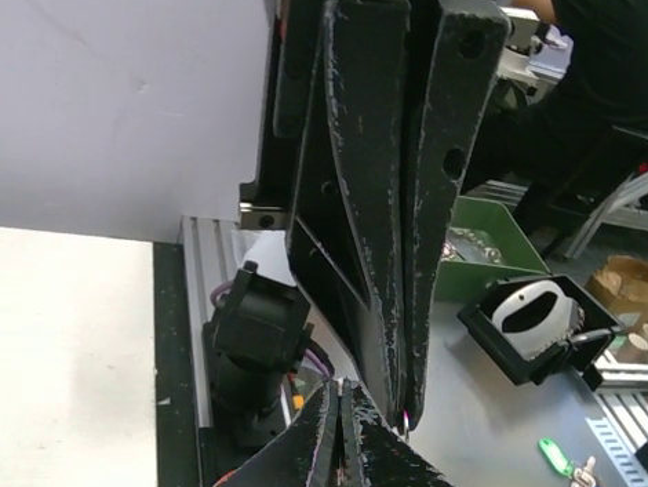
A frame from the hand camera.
Input: With col = 1 - int(2 * x / width), which index would the green bin located at (481, 217) get, column 0 or column 1?
A. column 0
B. column 1
Output: A
Input: Would the green bin located at (481, 217) be left of centre in a horizontally flipped copy of this image?
A. no
B. yes
Output: B
